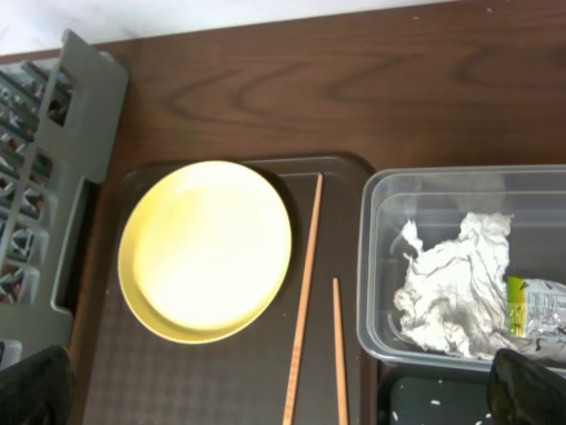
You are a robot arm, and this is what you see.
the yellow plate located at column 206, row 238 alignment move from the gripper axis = 0.07 m to the left and 0.12 m down.
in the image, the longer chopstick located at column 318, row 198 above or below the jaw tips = Above.
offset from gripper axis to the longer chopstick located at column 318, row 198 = 0.04 m to the right and 0.07 m down.
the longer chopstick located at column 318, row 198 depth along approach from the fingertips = 0.32 m.
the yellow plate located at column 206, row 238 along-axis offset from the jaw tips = 0.32 m.
